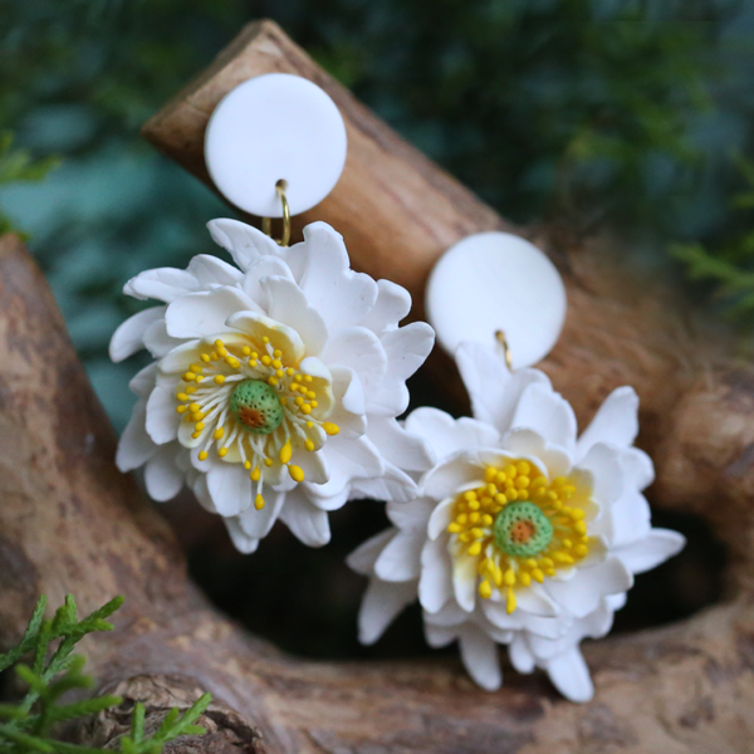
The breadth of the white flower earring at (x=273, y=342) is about 0.032 meters.
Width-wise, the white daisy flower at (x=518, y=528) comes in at 0.034 meters.
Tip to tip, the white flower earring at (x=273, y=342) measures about 0.048 meters.
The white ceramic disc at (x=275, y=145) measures 0.016 meters across.
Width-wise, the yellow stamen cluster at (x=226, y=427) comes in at 0.015 meters.
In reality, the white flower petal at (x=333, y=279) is 0.006 meters wide.
